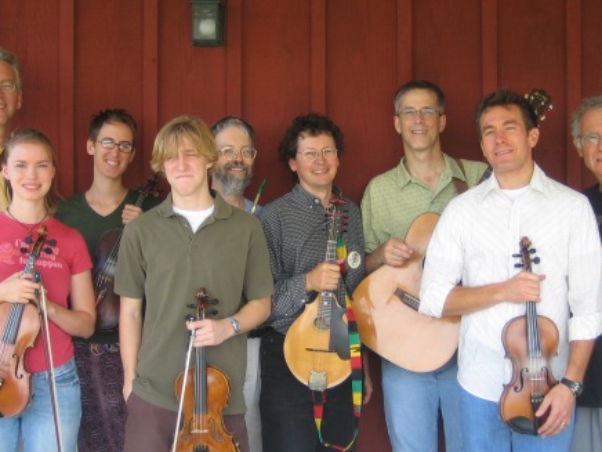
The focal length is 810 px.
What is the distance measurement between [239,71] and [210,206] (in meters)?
1.29

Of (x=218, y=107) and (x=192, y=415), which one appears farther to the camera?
(x=218, y=107)

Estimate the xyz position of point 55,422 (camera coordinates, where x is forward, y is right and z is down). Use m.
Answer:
(2.99, -0.91, 0.73)

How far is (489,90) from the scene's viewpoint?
172 inches

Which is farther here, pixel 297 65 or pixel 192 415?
pixel 297 65

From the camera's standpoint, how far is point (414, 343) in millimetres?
3600

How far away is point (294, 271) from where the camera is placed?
3637 millimetres

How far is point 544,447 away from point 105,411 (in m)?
1.88

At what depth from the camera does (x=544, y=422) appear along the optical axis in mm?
2897

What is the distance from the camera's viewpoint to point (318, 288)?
11.2ft

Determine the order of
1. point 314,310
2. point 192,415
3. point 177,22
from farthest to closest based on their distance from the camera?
point 177,22
point 314,310
point 192,415

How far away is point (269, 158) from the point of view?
4.33 m

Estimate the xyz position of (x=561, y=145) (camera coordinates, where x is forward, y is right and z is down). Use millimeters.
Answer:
(4440, 1403, -432)

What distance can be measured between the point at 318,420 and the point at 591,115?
1.77 meters

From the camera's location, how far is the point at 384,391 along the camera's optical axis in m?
3.80

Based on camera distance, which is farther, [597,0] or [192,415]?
[597,0]

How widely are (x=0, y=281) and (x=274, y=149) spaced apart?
1.73 metres

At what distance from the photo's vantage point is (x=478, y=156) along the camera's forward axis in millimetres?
4425

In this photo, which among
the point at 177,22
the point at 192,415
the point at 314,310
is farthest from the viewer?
the point at 177,22

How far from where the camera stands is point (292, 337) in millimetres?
3460

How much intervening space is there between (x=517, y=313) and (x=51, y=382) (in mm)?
1731

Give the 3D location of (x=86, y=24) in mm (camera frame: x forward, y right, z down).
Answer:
(4240, -1126, -1058)

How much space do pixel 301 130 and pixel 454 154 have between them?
0.99 metres
